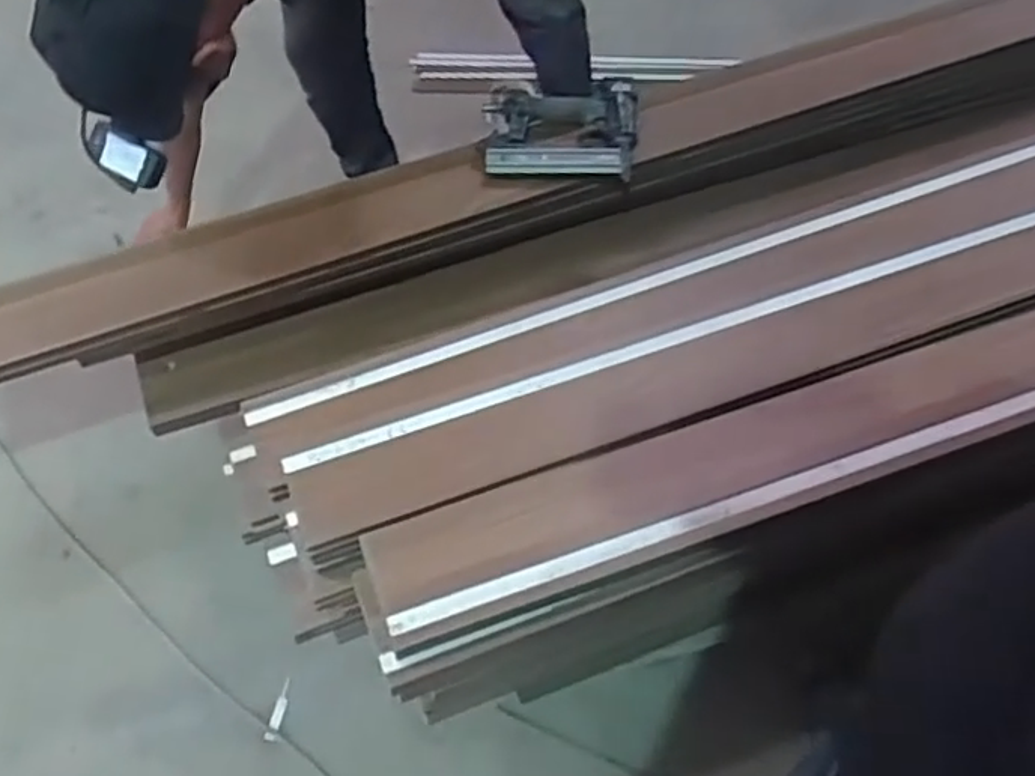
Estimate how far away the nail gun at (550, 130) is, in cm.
132.0
